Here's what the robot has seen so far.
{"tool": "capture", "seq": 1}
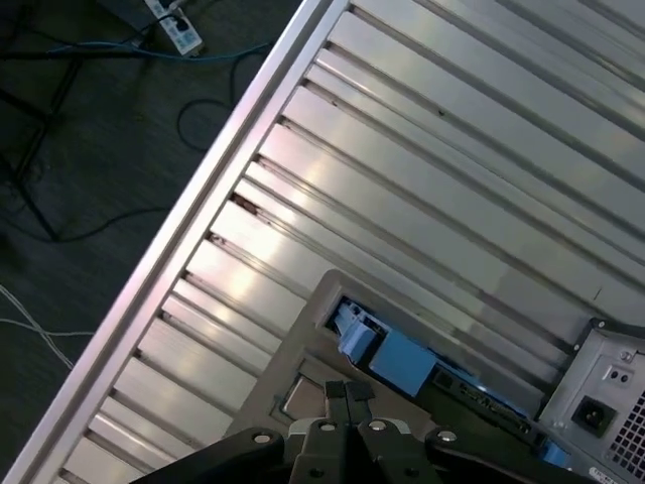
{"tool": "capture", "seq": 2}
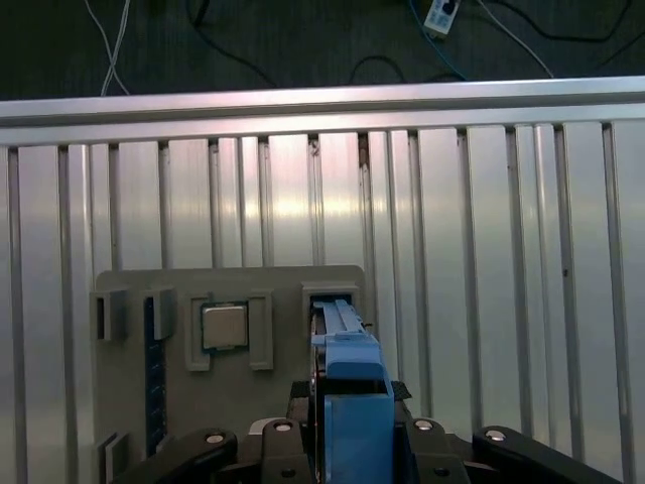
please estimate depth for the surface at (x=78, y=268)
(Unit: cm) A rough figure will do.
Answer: 32
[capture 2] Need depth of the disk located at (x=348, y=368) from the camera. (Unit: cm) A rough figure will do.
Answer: 13
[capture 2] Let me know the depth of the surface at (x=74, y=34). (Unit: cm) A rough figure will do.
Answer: 116
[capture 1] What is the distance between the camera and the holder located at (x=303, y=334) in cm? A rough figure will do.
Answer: 34
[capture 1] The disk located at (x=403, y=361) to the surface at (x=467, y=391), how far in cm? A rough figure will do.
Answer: 4
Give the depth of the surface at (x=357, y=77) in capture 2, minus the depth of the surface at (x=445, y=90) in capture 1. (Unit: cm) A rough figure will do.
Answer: 81
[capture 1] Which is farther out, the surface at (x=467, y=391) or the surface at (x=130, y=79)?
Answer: surface at (x=130, y=79)
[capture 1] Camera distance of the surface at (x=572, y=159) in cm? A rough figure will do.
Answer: 36
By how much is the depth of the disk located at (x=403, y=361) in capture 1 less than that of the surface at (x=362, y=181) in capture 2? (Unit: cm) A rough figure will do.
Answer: 14
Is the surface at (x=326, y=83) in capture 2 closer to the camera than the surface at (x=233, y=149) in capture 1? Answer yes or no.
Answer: no
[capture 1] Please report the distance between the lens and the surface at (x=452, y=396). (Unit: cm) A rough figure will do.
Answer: 19
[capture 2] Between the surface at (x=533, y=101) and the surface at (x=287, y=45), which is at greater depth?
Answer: surface at (x=287, y=45)
